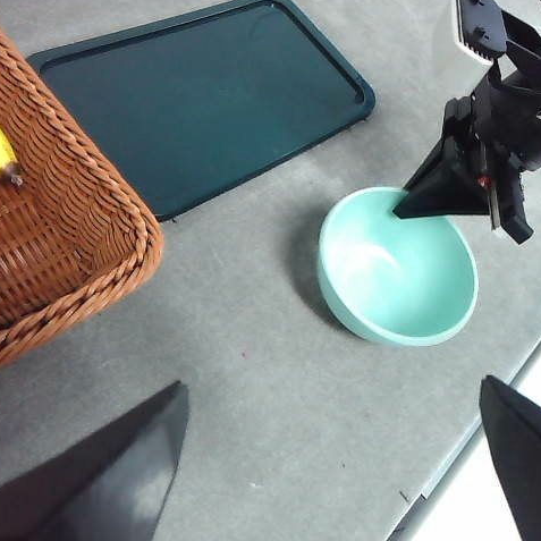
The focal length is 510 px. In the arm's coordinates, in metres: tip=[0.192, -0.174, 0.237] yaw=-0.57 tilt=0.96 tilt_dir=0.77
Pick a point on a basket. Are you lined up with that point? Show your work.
Basket: at (57, 223)
Going straight down, the gripper lands at: (226, 514)
Offset right in the picture ≈ -0.126 m
Offset up in the picture ≈ 0.160 m
Picture right, in the arm's axes = (cos(yaw), sin(yaw)) = (cos(-0.57), sin(-0.57)) = (0.842, -0.540)
Picture up, in the arm's axes = (-sin(yaw), cos(yaw)) = (0.540, 0.842)
Move = offset right · picture right + offset up · picture up = -0.126 · (0.842, -0.540) + 0.160 · (0.540, 0.842) = (-0.020, 0.203) m
Goal = tip + move = (0.192, -0.174) + (-0.020, 0.203) = (0.172, 0.029) m
Distance to move = √((-0.020)² + 0.203²) = 0.204 m
Lined up (within 0.02 m)? 0.204 ≥ 0.02, so no
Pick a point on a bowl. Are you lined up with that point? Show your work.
Bowl: at (396, 267)
Going straight down, the gripper lands at: (226, 514)
Offset right in the picture ≈ 0.118 m
Offset up in the picture ≈ 0.187 m
Picture right, in the arm's axes = (cos(yaw), sin(yaw)) = (cos(-0.57), sin(-0.57)) = (0.842, -0.540)
Picture up, in the arm's axes = (-sin(yaw), cos(yaw)) = (0.540, 0.842)
Move = offset right · picture right + offset up · picture up = 0.118 · (0.842, -0.540) + 0.187 · (0.540, 0.842) = (0.200, 0.094) m
Goal = tip + move = (0.192, -0.174) + (0.200, 0.094) = (0.392, -0.080) m
Distance to move = √(0.200² + 0.094²) = 0.221 m
Lined up (within 0.02 m)? 0.221 ≥ 0.02, so no
